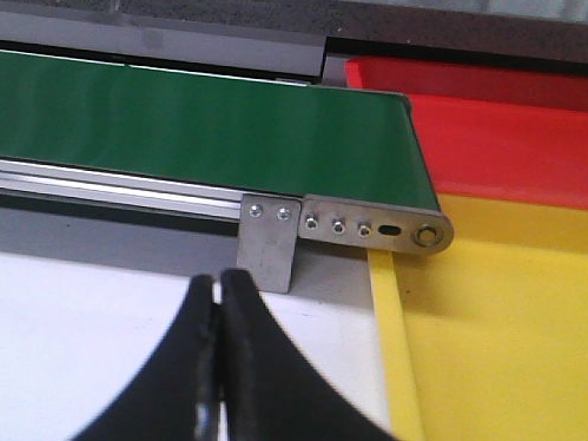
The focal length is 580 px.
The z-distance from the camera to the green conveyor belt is 0.371 m.
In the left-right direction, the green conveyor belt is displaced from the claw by 0.030 m right.
